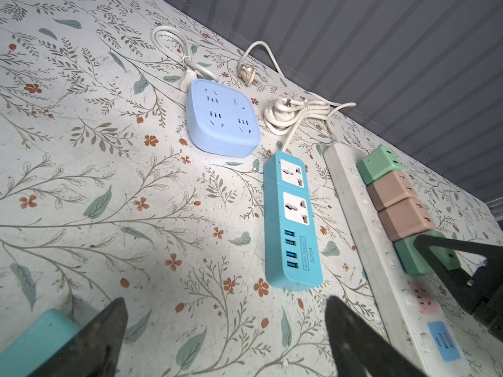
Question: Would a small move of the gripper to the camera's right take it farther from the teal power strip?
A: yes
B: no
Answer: B

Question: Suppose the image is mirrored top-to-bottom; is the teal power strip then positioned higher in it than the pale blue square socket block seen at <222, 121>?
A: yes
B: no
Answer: A

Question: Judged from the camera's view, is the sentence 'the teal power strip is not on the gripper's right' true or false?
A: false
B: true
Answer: A

